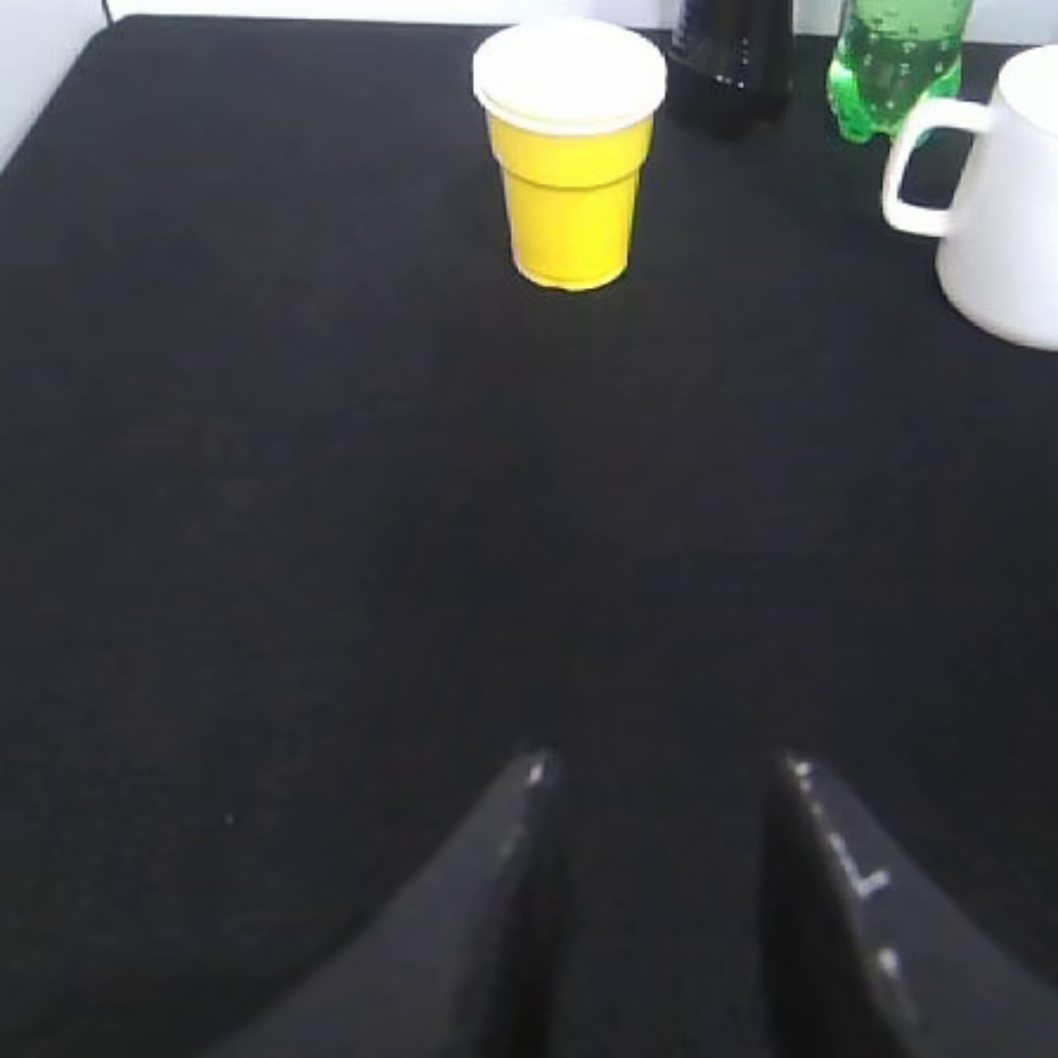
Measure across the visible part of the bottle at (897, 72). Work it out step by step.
Real span ≈ 6.0 cm
Endpoints: (829, 72), (959, 72)
Apparent span = 959 − 829 = 130 px
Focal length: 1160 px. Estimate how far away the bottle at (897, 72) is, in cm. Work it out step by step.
Distance from the camera = focal length × real span ÷ apparent span = 1160 × 6.0 ÷ 130 = 53.5 cm
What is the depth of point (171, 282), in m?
0.46
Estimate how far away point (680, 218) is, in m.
0.51
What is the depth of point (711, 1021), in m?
0.28
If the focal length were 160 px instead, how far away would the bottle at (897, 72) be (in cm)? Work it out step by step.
Distance from the camera = focal length × real span ÷ apparent span = 160 × 6.0 ÷ 130 = 7.4 cm
